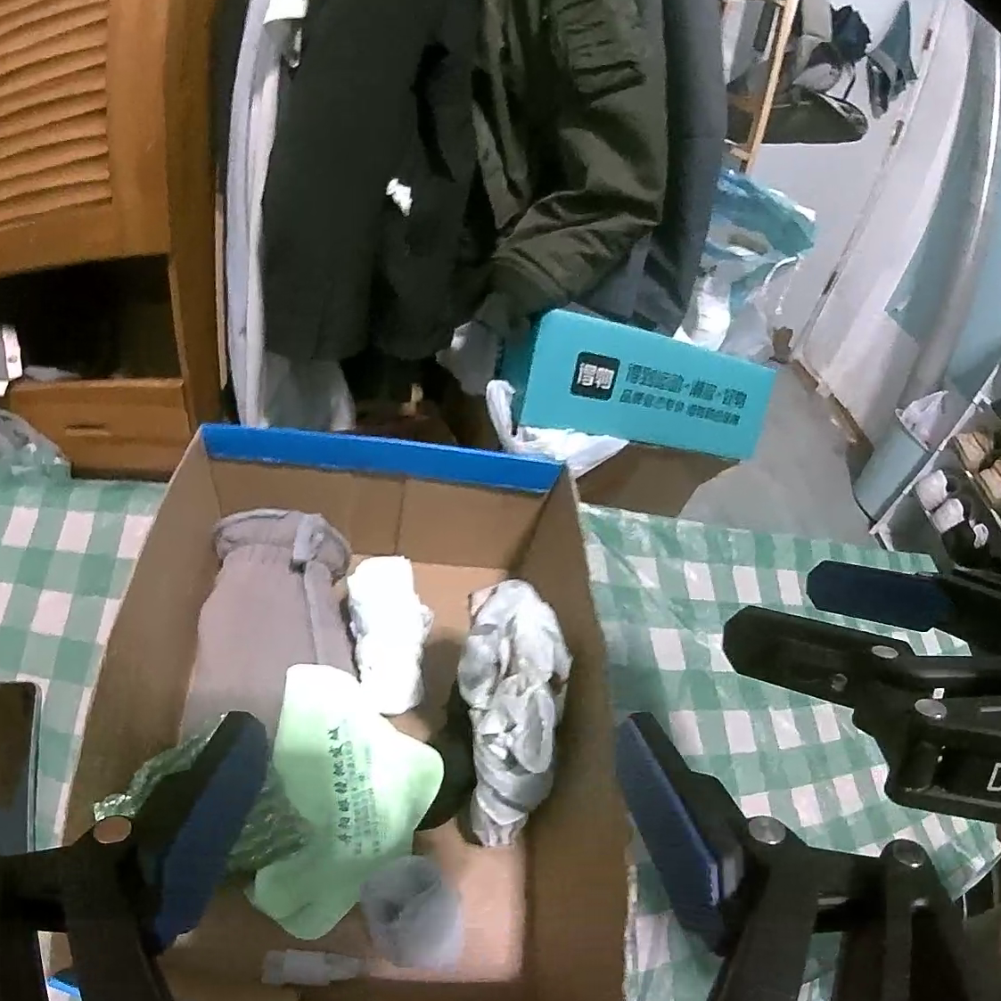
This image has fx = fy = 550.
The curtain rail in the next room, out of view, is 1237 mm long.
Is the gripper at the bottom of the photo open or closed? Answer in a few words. It is open
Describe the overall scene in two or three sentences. An open cardboard box holding several soft items, including a light green printed cloth, sits on a green and white checked surface. Dark gripper jaws with blue pads reach in from the bottom of the view. Behind the box are hanging clothes, a wooden cabinet and a teal box with printed writing.
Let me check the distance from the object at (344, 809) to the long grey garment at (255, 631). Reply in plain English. 11.1 centimetres or so.
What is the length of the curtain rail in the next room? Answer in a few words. 1237 mm
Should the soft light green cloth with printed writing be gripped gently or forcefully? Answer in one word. Gently
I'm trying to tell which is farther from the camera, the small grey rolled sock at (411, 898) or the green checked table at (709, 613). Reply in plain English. The green checked table is further away.
